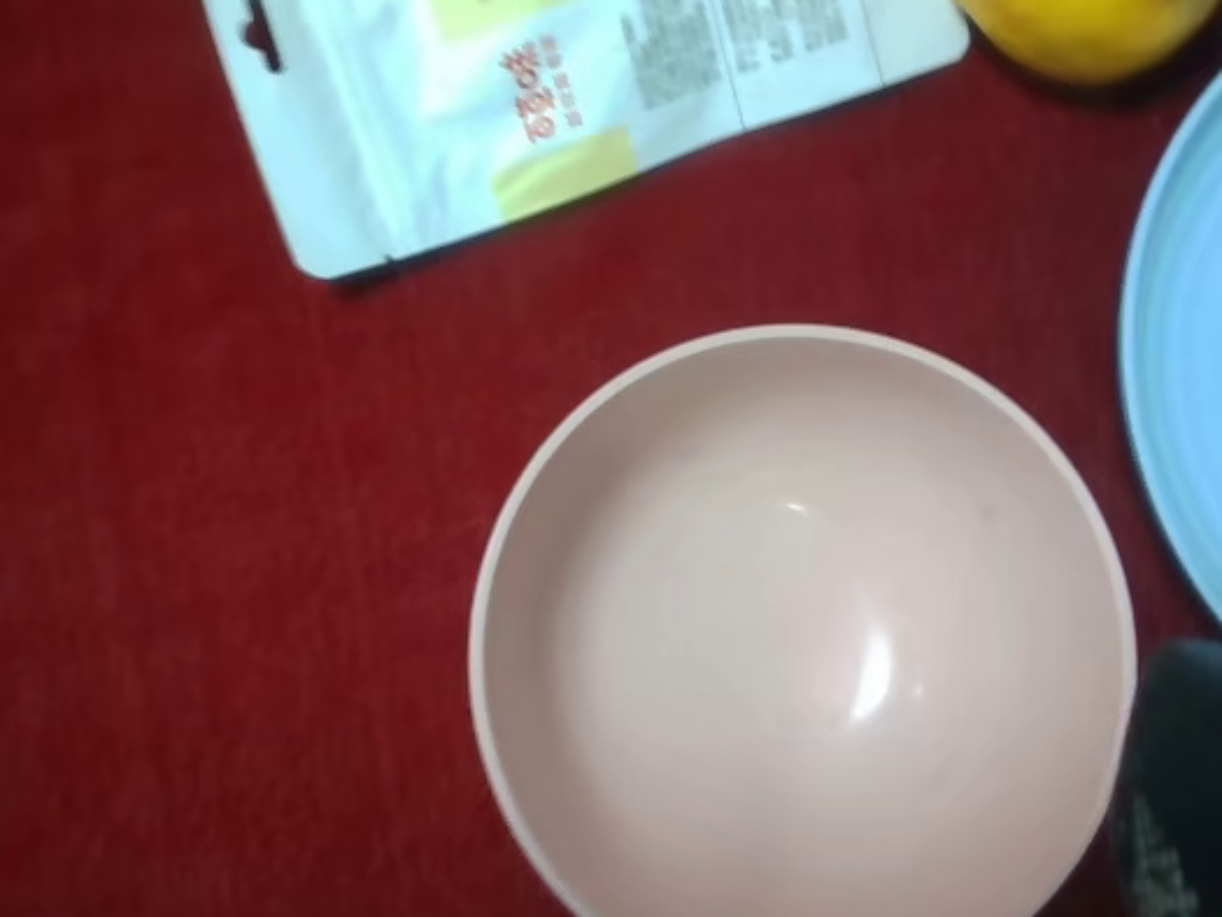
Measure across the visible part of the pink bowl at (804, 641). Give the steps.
True span: about 14.9 cm
Edges: (469, 638), (1134, 638)
Span in pixels = 1134 - 469 = 665 px
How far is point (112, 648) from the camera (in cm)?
37.5
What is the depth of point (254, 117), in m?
0.371
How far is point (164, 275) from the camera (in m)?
0.385
